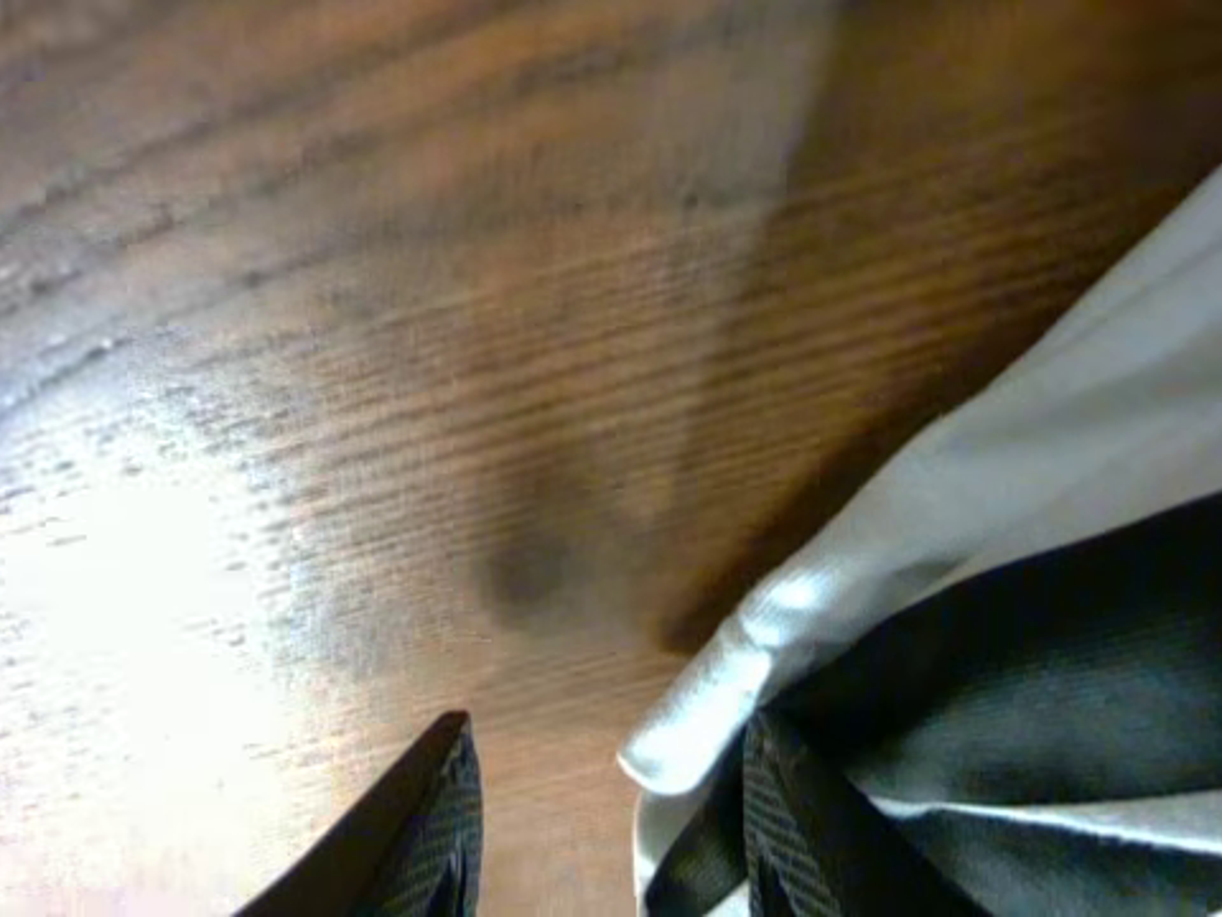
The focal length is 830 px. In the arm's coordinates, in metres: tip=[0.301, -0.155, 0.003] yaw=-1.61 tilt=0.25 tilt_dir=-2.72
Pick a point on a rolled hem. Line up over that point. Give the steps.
Rolled hem: pixel (691, 719)
Where the gripper would land: (600, 652)
Gap right in the image ≈ 0.010 m
Gap up in the image ≈ 0.003 m
Image right, in the arm's axes = (cos(yaw), sin(yaw)) = (cos(-1.61), sin(-1.61)) = (-0.039, -0.999)
Image up, in the arm's axes = (-sin(yaw), cos(yaw)) = (0.999, -0.039)
Move = gap right × image right + gap up × image up = 0.010 × (-0.039, -0.999) + 0.003 × (0.999, -0.039) = (0.003, -0.010) m
New position = tip + move = (0.301, -0.155) + (0.003, -0.010) = (0.304, -0.165) m
Length of the move = √(0.003² + (-0.010)²) = 0.010 m
Already lined up (within 0.02 m)? 0.010 < 0.02, so yes
